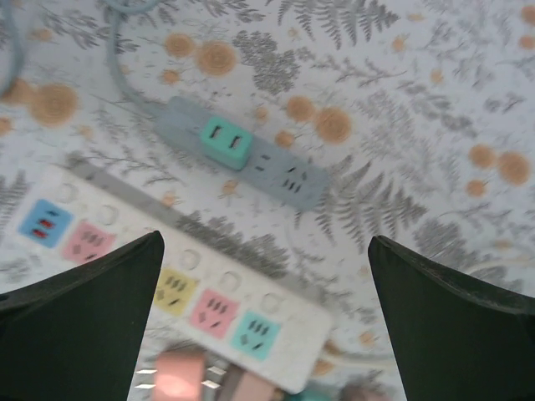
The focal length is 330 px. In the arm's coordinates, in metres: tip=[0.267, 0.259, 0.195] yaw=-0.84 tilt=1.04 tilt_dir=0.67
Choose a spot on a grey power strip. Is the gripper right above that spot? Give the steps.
Grey power strip: at (276, 171)
Going straight down, the gripper lands at: (249, 248)
Gap right in the picture ≈ 0.024 m
Gap up in the picture ≈ 0.074 m
Picture right, in the arm's axes = (cos(yaw), sin(yaw)) = (cos(-0.84), sin(-0.84)) = (0.667, -0.745)
Picture up, in the arm's axes = (-sin(yaw), cos(yaw)) = (0.745, 0.667)
Move = gap right × picture right + gap up × picture up = 0.024 × (0.667, -0.745) + 0.074 × (0.745, 0.667) = (0.071, 0.031) m
Target = tip + move = (0.267, 0.259) + (0.071, 0.031) = (0.338, 0.290) m
Length of the move = √(0.071² + 0.031²) = 0.077 m
Lined up (within 0.02 m)? 0.077 ≥ 0.02, so no
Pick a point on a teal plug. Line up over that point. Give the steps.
Teal plug: at (227, 142)
Going straight down, the gripper lands at: (249, 248)
Gap right in the picture ≈ -0.022 m
Gap up in the picture ≈ 0.085 m
Picture right, in the arm's axes = (cos(yaw), sin(yaw)) = (cos(-0.84), sin(-0.84)) = (0.667, -0.745)
Picture up, in the arm's axes = (-sin(yaw), cos(yaw)) = (0.745, 0.667)
Move = gap right × picture right + gap up × picture up = -0.022 × (0.667, -0.745) + 0.085 × (0.745, 0.667) = (0.049, 0.073) m
Target = tip + move = (0.267, 0.259) + (0.049, 0.073) = (0.316, 0.332) m
Length of the move = √(0.049² + 0.073²) = 0.088 m
Lined up before moving (within 0.02 m)? 0.088 ≥ 0.02, so no
